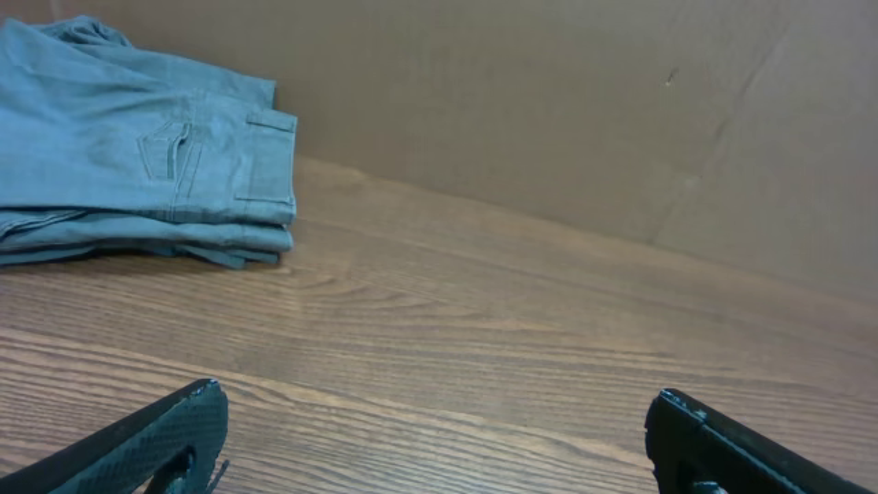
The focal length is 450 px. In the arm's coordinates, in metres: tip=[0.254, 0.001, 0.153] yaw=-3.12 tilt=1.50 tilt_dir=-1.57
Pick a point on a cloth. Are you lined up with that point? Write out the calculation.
Cloth: pixel (147, 142)
Where the gripper would land if lowered vertically: below the image
Gap right in the image ≈ -0.232 m
Gap up in the image ≈ 0.311 m
Image right, in the arm's axes = (cos(yaw), sin(yaw)) = (cos(-3.12), sin(-3.12)) = (-1.000, -0.022)
Image up, in the arm's axes = (-sin(yaw), cos(yaw)) = (0.022, -1.000)
Move = gap right * image right + gap up * image up = -0.232 * (-1.000, -0.022) + 0.311 * (0.022, -1.000) = (0.239, -0.306) m
Target = tip + move = (0.254, 0.001) + (0.239, -0.306) = (0.493, -0.305) m
Length of the move = sqrt(0.239^2 + (-0.306)^2) = 0.388 m
Lined up (within 0.02 m)? 0.388 >= 0.02, so no
